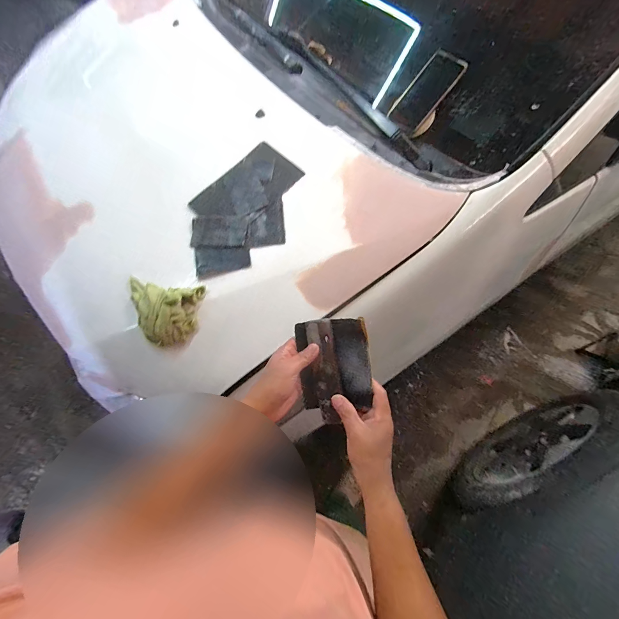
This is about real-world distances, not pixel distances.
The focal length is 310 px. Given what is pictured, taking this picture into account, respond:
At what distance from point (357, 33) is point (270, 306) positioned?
720mm

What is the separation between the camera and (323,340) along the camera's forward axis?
461mm

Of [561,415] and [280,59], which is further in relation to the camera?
[561,415]

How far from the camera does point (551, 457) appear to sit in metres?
1.00

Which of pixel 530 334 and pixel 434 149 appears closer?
pixel 434 149

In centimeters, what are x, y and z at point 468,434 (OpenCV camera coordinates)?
(78.3, 61.8, 152.9)

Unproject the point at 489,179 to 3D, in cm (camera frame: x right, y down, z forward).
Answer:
(36.4, -26.2, 62.7)

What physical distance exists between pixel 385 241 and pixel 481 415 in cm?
137.0

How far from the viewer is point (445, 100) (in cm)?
67.9

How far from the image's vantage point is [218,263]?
2.036ft

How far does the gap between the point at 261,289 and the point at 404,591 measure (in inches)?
19.21

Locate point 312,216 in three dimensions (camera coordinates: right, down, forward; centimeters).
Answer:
(0.7, -19.1, 63.5)

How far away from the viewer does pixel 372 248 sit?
1.991ft

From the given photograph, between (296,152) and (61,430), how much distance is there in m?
1.69

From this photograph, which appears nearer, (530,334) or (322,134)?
(322,134)

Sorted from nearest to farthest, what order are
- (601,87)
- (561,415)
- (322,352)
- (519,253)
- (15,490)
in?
(322,352) < (601,87) < (519,253) < (561,415) < (15,490)

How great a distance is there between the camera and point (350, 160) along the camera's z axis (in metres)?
0.68

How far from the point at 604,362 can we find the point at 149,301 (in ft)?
7.01

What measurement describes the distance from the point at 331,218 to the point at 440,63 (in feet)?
1.29

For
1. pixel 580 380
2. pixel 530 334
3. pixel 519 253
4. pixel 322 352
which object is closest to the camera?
pixel 322 352

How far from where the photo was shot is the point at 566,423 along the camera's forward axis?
1162 mm

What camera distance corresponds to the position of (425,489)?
1407 mm

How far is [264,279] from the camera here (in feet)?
2.00
